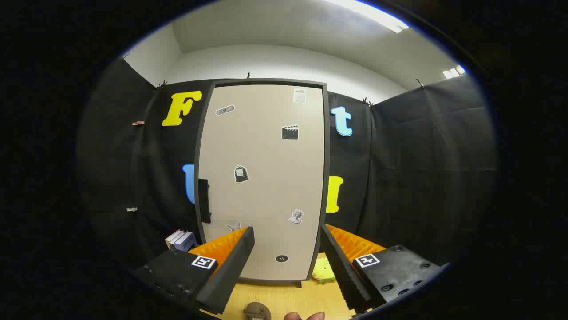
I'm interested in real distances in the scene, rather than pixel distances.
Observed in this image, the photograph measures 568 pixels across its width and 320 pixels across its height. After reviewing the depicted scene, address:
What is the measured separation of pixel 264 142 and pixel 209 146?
0.538 feet

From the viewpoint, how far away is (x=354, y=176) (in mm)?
894

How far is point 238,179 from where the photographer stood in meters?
0.379

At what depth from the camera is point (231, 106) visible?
383 millimetres

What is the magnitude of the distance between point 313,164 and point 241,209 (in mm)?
247

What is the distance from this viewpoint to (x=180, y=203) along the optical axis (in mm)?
676

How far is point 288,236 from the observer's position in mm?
382

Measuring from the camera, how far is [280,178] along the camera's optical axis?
38.7 cm

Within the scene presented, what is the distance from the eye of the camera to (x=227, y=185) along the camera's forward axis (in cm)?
37.7

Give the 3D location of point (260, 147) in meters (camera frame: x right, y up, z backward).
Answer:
(-0.072, 0.057, -0.385)

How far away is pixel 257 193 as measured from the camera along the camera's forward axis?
1.250ft

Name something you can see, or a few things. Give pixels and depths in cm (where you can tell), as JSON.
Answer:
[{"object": "dark handle", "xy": [203, 201], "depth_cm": 36.8}, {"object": "cabinet", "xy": [264, 177], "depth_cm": 38.4}, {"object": "wooden floor", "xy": [288, 298]}, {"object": "yellow-green shoe", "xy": [322, 272]}]

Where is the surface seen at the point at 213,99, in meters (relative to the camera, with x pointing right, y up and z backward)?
(-0.236, 0.246, -0.381)

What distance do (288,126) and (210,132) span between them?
0.757ft

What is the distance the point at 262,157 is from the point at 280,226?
226 millimetres
